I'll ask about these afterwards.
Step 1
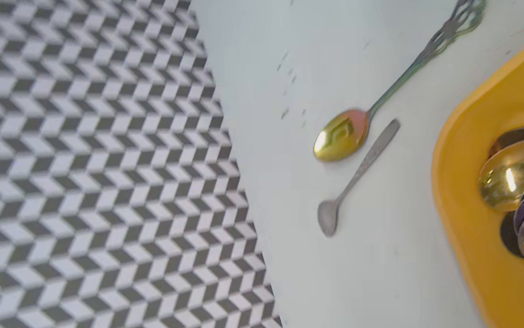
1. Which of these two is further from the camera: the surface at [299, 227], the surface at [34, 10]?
Farther: the surface at [34, 10]
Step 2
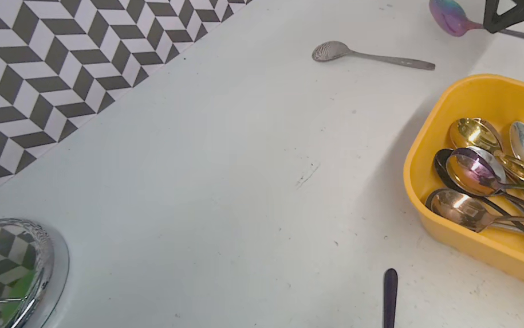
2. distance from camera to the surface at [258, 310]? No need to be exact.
Approximately 37 cm.
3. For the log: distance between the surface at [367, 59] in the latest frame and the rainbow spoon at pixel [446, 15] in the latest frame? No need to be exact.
Straight line: 12 cm.
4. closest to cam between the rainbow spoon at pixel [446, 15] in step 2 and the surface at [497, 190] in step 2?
The surface at [497, 190] in step 2 is the nearer one.
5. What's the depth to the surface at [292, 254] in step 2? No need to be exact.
38 cm.
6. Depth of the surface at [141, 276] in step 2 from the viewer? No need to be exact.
Maybe 44 cm.
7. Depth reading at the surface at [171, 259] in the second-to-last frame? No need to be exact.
Maybe 54 cm.
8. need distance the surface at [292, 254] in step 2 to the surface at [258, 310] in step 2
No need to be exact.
Approximately 5 cm.
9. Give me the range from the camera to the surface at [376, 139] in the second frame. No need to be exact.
It's about 42 cm away.
